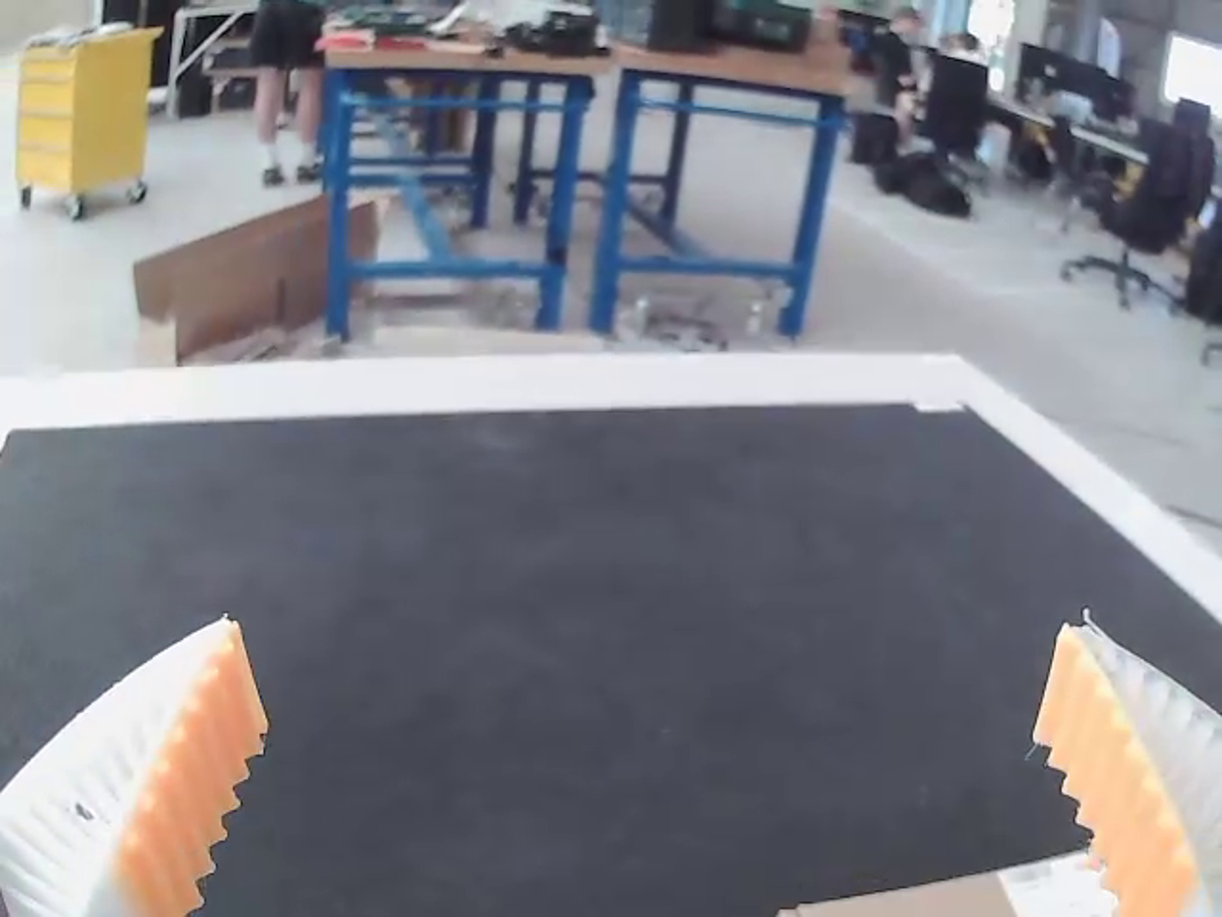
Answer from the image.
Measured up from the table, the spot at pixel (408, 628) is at 0.000 m.
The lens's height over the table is 0.395 m.
